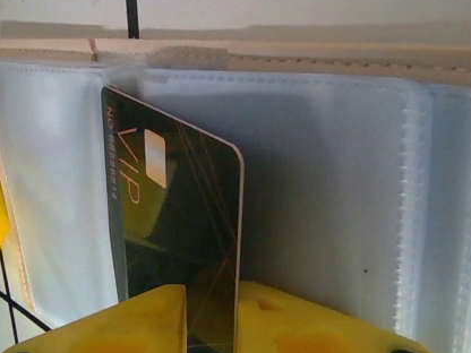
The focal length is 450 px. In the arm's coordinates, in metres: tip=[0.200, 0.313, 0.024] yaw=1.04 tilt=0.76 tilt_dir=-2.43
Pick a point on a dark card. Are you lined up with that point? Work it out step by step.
Dark card: pixel (173, 174)
Where the gripper would land, going straight down: (207, 307)
Gap right in the picture ≈ -0.008 m
Gap up in the picture ≈ 0.028 m
Picture right, in the arm's axes = (cos(yaw), sin(yaw)) = (cos(1.04), sin(1.04)) = (0.506, 0.862)
Picture up, in the arm's axes = (-sin(yaw), cos(yaw)) = (-0.862, 0.506)
Move = gap right × picture right + gap up × picture up = -0.008 × (0.506, 0.862) + 0.028 × (-0.862, 0.506) = (-0.028, 0.007) m
Goal = tip + move = (0.200, 0.313) + (-0.028, 0.007) = (0.172, 0.320) m
Distance to move = √((-0.028)² + 0.007²) = 0.029 m
Lined up (within 0.02 m)? 0.029 ≥ 0.02, so no
